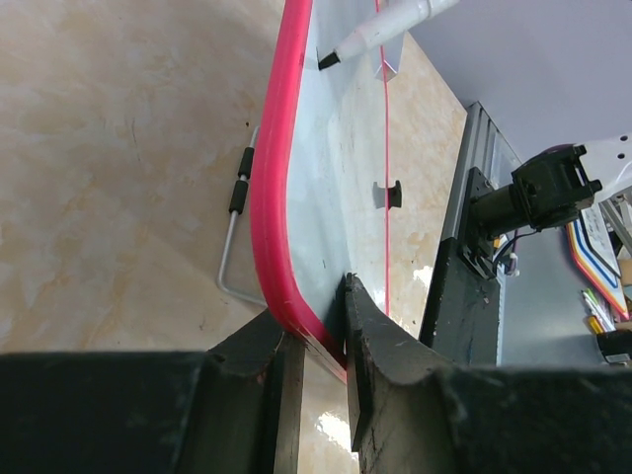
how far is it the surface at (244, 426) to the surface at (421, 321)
Somewhere around 368 mm.
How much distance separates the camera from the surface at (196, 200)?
Close to 267 mm.
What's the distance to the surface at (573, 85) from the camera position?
About 652 mm.
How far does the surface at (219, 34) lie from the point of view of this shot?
Approximately 331 mm.
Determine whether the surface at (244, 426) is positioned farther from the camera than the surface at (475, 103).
No
